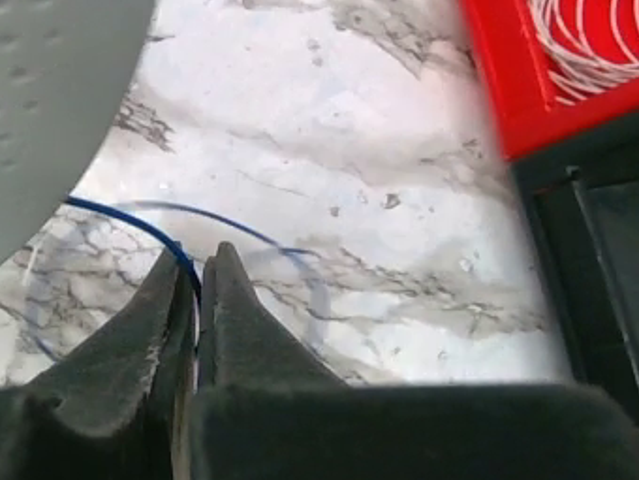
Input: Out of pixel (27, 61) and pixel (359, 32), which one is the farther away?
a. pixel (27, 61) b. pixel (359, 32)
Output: b.
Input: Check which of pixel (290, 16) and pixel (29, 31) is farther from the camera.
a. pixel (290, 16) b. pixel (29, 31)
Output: a.
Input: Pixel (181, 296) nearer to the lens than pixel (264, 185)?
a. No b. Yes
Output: b.
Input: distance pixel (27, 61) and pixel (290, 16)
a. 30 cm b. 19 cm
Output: a.
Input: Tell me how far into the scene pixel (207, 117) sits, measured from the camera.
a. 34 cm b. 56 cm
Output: a.
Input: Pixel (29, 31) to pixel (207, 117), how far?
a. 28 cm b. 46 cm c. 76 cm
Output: a.
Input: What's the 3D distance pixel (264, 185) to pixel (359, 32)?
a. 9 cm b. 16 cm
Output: a.
